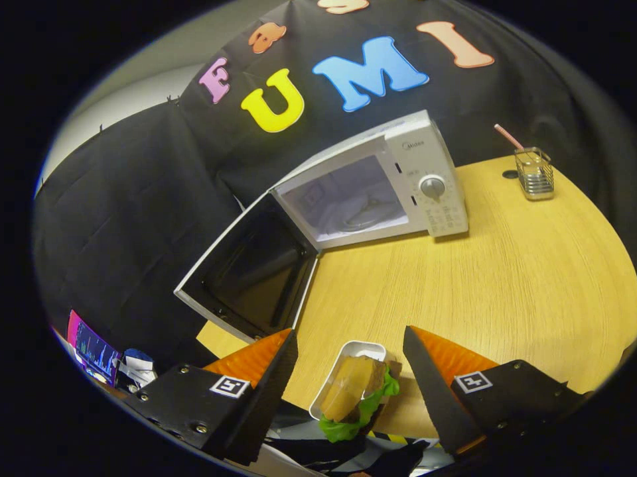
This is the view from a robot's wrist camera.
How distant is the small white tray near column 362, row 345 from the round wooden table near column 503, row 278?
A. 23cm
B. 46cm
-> A.
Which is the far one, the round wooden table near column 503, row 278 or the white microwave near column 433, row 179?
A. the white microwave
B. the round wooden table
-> A.
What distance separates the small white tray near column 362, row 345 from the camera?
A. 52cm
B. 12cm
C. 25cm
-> C.
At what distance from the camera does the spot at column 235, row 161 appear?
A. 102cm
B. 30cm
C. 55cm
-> A.
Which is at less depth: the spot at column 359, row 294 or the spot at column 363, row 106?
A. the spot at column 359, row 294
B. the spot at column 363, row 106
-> A.
